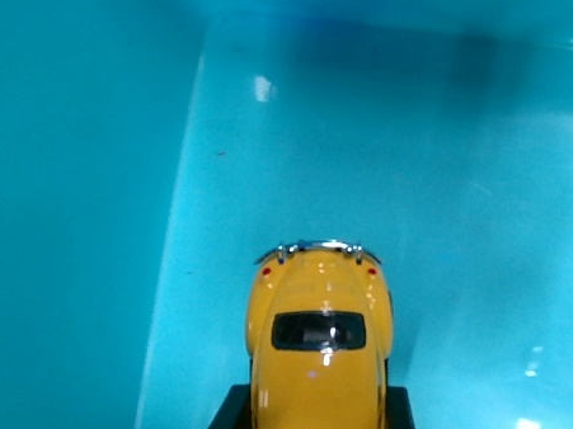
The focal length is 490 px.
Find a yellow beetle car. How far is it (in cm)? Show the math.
Location: (320, 311)
Opposite edges: (252, 390), (385, 390)
Apparent size = 385 - 252 = 133 px
Real size ≈ 3.7 cm
Distance = focal length * real size / apparent size = 490 * 3.7 / 133 = 13.6 cm
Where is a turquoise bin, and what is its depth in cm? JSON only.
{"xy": [516, 113], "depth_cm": 16.4}
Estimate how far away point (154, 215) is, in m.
0.179
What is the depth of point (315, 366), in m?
0.131
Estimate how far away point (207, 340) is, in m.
0.188
